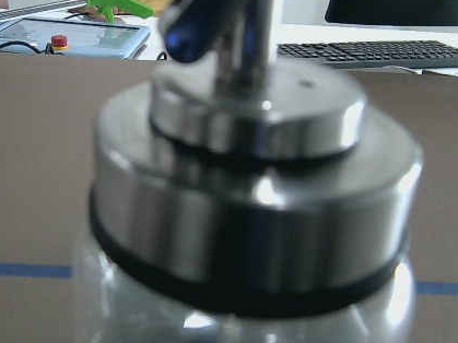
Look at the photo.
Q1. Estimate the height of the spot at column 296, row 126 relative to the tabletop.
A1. 174 mm

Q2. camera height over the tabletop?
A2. 201 mm

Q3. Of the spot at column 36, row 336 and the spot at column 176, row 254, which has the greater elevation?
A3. the spot at column 176, row 254

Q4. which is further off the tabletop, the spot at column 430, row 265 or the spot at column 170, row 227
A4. the spot at column 170, row 227

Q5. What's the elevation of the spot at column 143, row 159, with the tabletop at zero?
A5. 167 mm

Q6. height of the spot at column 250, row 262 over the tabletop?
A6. 158 mm

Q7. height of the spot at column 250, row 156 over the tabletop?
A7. 169 mm

